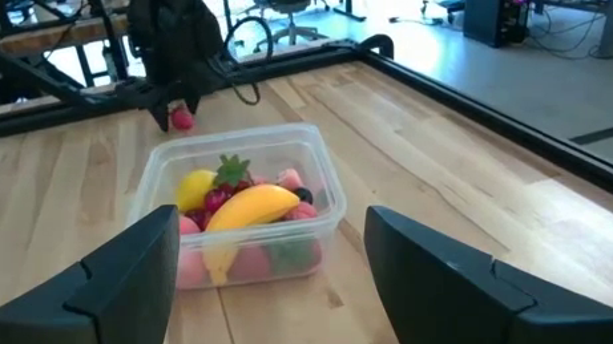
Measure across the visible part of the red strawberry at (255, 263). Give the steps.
True size ≈ 2.9 cm
Edge pixels: (233, 265), (270, 262)
Apparent size = √((270 − 233)² + (265 − 262)²) = 37 px
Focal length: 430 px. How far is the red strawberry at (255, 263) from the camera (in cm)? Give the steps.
Distance = focal length × true size / apparent size = 430 × 2.9 / 37 = 33.7 cm
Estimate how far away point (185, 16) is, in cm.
47.5
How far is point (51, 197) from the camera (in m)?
0.52
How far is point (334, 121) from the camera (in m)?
0.60
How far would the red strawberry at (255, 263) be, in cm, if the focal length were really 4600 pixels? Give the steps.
Distance = focal length × true size / apparent size = 4600 × 2.9 / 37 = 360.5 cm
